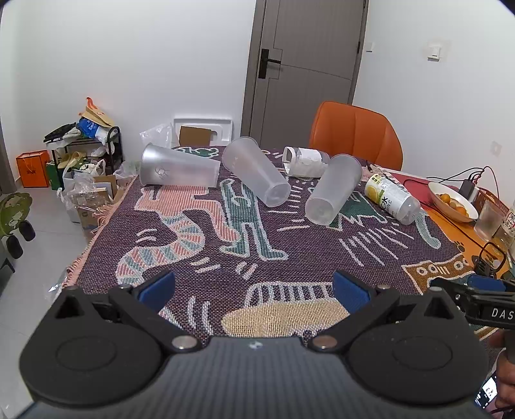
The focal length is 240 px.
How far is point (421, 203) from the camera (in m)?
0.54
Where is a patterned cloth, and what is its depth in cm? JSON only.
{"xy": [290, 251], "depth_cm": 33.8}
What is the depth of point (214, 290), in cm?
26.8
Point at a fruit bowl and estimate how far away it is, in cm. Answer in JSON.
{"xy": [452, 201], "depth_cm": 55.1}
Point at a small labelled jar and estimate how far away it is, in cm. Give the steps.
Location: (304, 157)
Opposite edges: (303, 177), (306, 148)
Size in the image = √((306 - 303)² + (177 - 148)²) = 29 px
Real size ≈ 6.6 cm
Depth = focal length · real size / size in the image = 240 · 6.6 / 29 = 54.6 cm
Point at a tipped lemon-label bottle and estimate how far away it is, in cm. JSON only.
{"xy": [390, 198], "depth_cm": 43.3}
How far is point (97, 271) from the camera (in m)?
0.26
